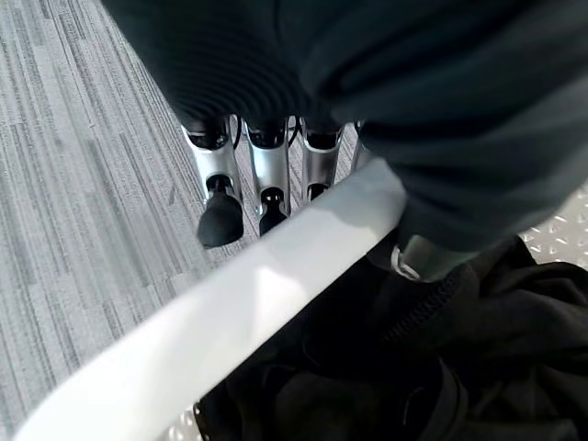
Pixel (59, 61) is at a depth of 673 millimetres.
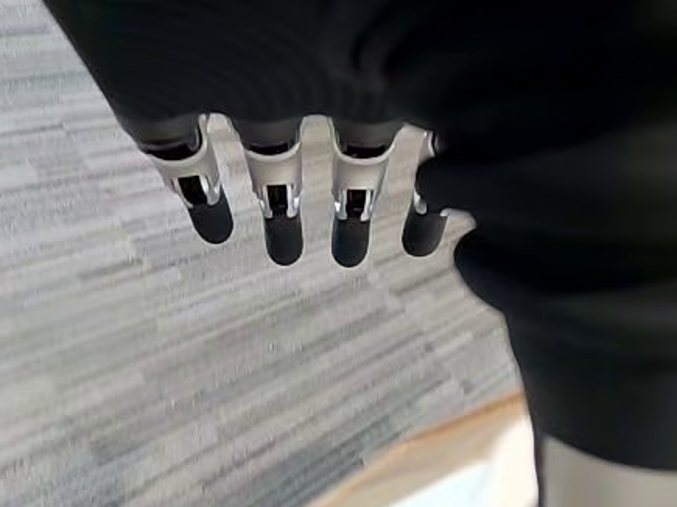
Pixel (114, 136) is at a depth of 752 millimetres.
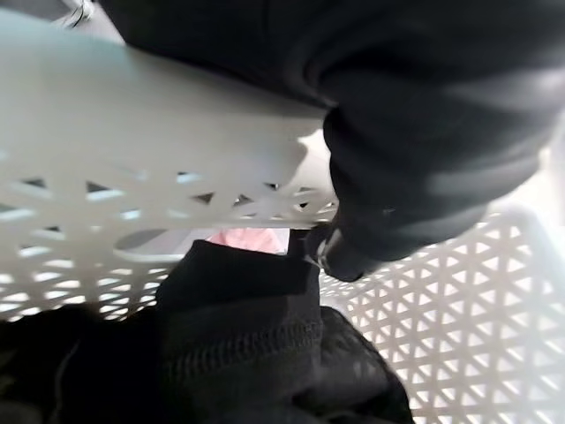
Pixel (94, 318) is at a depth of 134 millimetres.
